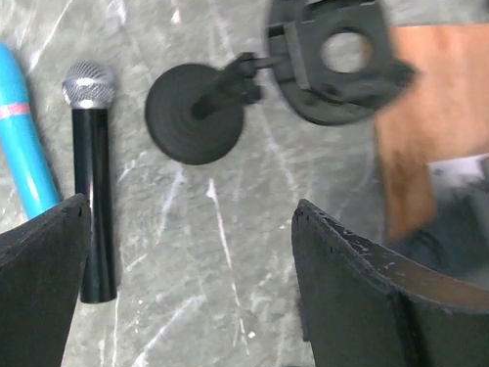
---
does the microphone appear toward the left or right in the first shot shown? left
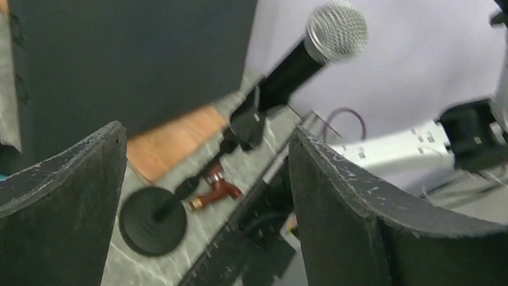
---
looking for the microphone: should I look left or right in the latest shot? right
